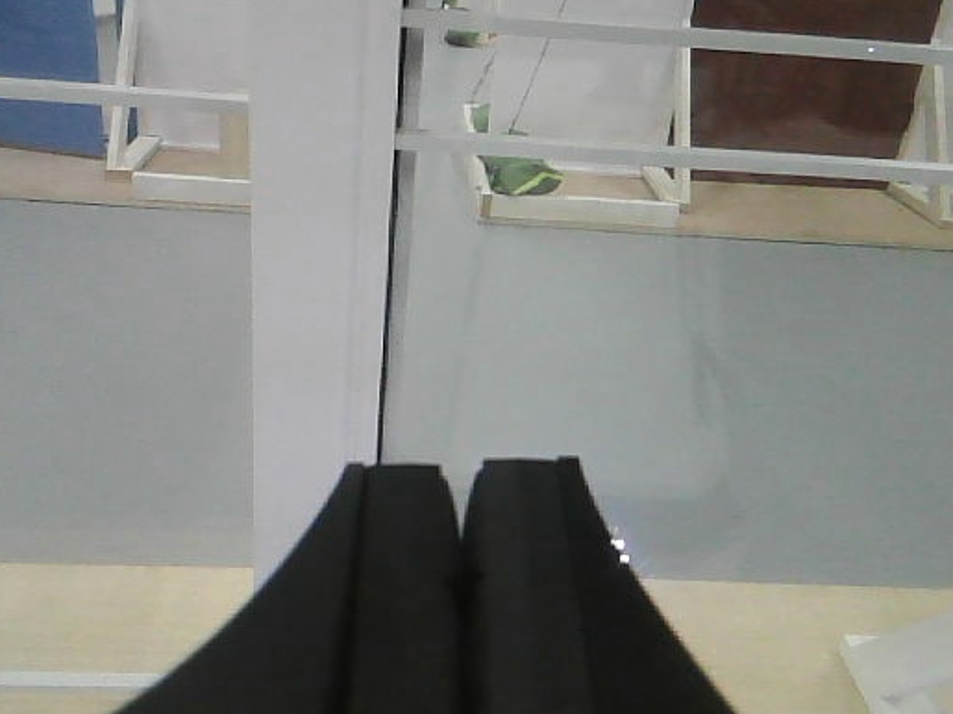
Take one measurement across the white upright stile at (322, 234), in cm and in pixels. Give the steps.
Physical size ≈ 7.6 cm
Opposite edges: (252, 234), (387, 234)
Size in pixels = 387 - 252 = 135 px
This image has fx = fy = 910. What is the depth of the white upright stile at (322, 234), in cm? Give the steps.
Depth = focal length * physical size / size in pixels = 910 * 7.6 / 135 = 51.2 cm
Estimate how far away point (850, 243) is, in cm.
54.5
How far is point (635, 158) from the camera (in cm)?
51.8
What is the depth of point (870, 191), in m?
0.53
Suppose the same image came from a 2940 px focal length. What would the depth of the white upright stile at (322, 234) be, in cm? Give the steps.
Depth = focal length * physical size / size in pixels = 2940 * 7.6 / 135 = 165.5 cm
